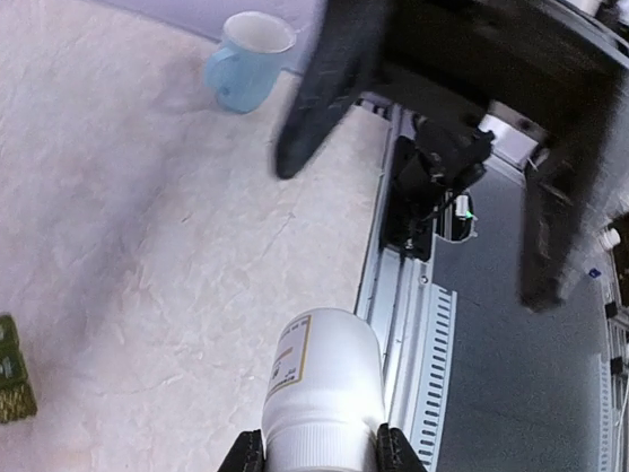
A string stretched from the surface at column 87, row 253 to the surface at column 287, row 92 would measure 352 millimeters.
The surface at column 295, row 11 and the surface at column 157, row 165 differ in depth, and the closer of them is the surface at column 157, row 165.
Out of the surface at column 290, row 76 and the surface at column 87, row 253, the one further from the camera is the surface at column 290, row 76.
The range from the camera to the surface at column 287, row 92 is 547 millimeters.
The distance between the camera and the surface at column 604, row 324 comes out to 583 millimeters.
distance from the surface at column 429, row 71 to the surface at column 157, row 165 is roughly 352 millimeters
